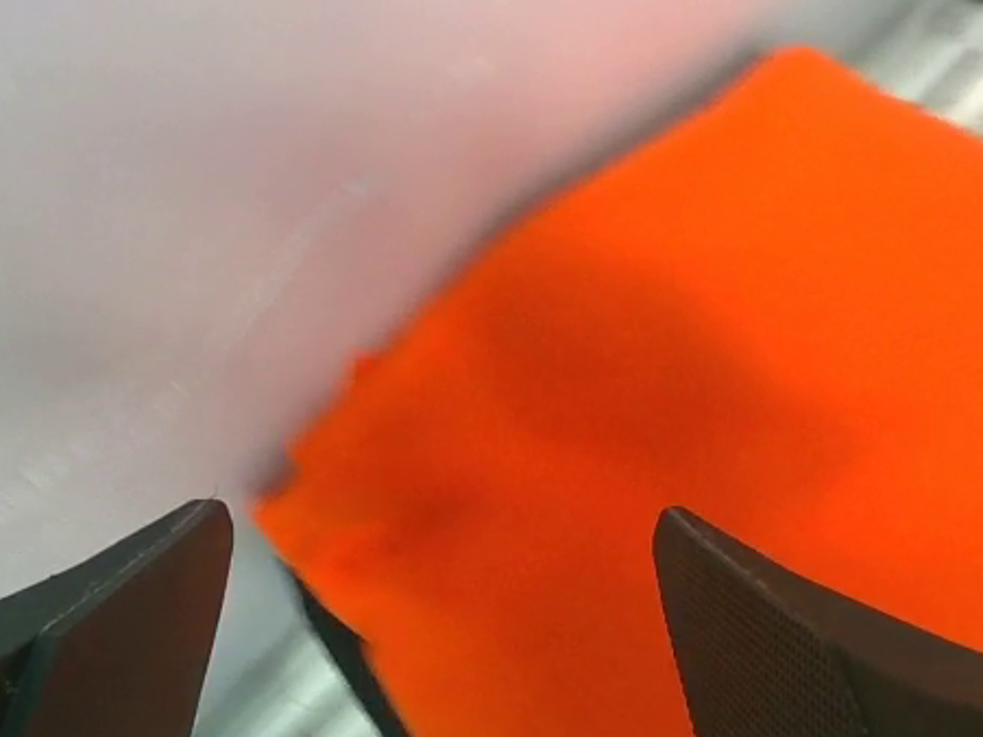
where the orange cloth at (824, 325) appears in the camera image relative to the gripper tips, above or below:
above
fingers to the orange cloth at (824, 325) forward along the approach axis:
5.6cm
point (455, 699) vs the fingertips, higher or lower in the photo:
lower
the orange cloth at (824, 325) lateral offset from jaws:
8.6cm right
